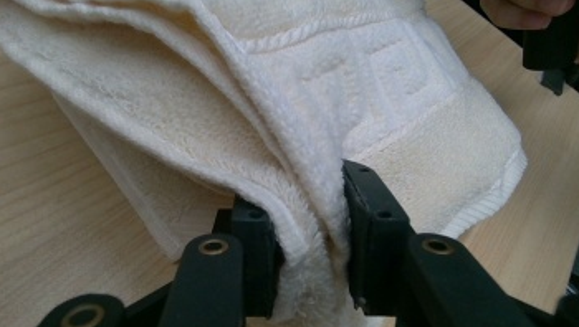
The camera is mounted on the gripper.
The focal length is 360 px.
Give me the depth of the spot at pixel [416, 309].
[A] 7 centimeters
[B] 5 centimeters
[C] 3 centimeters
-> [A] 7 centimeters
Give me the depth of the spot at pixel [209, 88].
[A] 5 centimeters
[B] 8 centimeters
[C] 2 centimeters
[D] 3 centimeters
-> [B] 8 centimeters
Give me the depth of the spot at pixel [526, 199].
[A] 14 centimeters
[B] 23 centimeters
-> [B] 23 centimeters
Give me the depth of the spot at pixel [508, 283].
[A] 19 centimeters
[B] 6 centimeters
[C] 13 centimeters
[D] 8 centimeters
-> [A] 19 centimeters
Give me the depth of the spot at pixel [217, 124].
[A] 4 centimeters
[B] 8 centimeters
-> [B] 8 centimeters
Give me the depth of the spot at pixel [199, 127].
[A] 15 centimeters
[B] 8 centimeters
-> [B] 8 centimeters
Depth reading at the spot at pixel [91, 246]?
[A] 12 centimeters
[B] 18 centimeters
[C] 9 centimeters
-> [A] 12 centimeters
